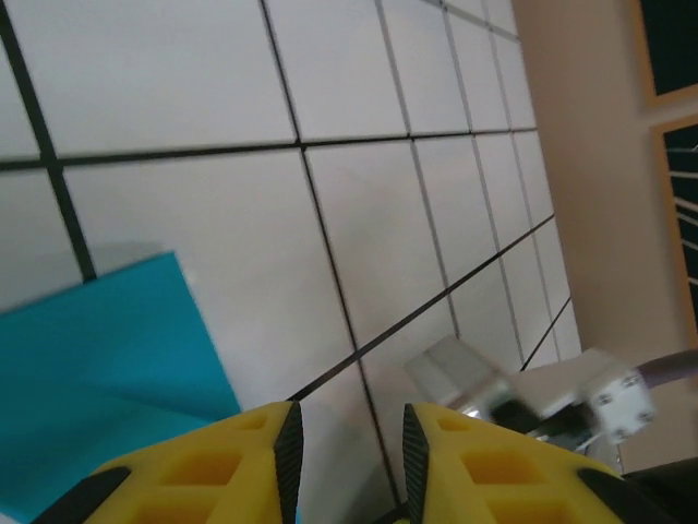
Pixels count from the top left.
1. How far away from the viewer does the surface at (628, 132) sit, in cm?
48.8 cm
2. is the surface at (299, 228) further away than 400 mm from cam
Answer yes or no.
no
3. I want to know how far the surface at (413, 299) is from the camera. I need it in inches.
9.7 in
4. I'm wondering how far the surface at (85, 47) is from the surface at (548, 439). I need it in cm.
17.8 cm
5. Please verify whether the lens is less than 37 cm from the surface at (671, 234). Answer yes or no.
no
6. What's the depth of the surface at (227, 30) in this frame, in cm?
16.9 cm
